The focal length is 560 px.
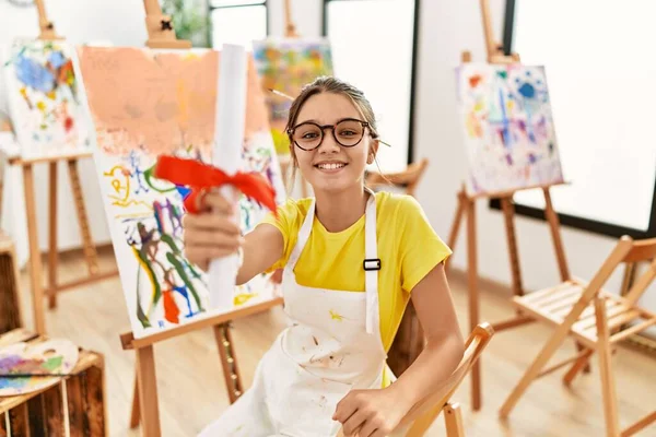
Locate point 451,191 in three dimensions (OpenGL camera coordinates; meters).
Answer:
(0.69, 0.15, -3.13)

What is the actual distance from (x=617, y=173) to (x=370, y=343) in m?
1.86

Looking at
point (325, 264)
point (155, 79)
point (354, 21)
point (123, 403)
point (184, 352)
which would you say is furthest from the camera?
point (354, 21)

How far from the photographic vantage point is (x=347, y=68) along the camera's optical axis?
3.83 meters

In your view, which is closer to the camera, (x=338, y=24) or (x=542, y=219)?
(x=542, y=219)

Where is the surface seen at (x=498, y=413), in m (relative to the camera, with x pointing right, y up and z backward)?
(0.61, -0.70, -2.01)

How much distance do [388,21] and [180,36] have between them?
142 centimetres

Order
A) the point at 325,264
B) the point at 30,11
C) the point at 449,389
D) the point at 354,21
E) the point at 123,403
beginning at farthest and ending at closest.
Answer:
1. the point at 354,21
2. the point at 30,11
3. the point at 123,403
4. the point at 325,264
5. the point at 449,389

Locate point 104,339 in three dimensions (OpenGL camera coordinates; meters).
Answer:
(-1.02, -0.55, -2.55)

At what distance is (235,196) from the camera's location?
695 millimetres

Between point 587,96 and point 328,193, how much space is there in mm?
1924

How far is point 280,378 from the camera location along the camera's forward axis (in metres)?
1.16

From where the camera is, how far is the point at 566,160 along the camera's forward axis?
2.66m

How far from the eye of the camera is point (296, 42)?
2764mm

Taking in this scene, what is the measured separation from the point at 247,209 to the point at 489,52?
1248 mm

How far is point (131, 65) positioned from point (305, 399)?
3.07 ft

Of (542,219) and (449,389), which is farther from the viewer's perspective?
(542,219)

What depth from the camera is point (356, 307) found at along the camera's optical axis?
1062 millimetres

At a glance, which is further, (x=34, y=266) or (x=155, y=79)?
(x=34, y=266)

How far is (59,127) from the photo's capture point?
8.21ft

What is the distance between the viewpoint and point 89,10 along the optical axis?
3.23 meters

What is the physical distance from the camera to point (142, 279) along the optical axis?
129 cm

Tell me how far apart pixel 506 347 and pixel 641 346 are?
0.57 meters
